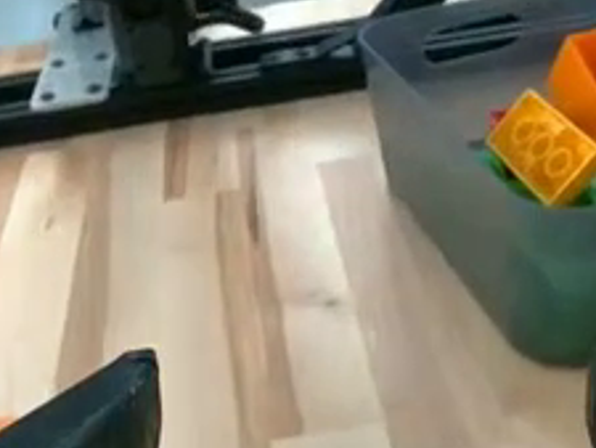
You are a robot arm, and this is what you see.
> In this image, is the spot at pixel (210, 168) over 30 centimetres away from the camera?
yes
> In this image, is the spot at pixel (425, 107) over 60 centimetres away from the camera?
no
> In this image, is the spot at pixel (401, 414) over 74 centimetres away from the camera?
no
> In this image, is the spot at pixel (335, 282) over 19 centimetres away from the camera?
yes
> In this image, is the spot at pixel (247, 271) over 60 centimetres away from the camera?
no
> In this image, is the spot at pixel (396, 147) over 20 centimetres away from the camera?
yes
